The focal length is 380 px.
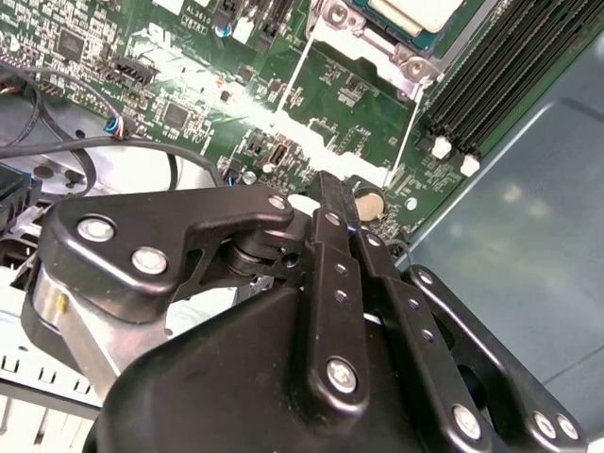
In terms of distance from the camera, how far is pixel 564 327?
28.0 centimetres

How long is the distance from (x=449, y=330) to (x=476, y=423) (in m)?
0.04

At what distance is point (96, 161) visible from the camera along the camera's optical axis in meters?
0.23

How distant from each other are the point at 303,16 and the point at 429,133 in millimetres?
84

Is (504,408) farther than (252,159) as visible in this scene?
No

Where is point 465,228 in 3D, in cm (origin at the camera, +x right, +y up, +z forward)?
(9.2, -0.2, 20.7)

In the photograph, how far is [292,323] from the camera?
0.262ft

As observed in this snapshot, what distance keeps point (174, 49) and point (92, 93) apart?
53 millimetres

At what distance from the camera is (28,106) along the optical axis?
208mm

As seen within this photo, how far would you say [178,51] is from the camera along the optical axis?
185mm

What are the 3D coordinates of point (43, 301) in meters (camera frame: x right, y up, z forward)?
(-0.050, -0.015, 0.073)

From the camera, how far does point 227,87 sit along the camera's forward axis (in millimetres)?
195

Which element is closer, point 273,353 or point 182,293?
point 273,353

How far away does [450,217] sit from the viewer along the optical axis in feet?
0.73

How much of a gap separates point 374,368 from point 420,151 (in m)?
0.16

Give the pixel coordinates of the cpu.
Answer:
[415,10]

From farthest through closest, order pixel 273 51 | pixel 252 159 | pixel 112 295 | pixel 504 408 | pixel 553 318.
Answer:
pixel 553 318, pixel 252 159, pixel 273 51, pixel 504 408, pixel 112 295

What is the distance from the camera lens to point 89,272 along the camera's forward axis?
0.07 m

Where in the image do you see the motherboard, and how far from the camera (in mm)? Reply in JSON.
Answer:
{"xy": [330, 85], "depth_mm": 194}
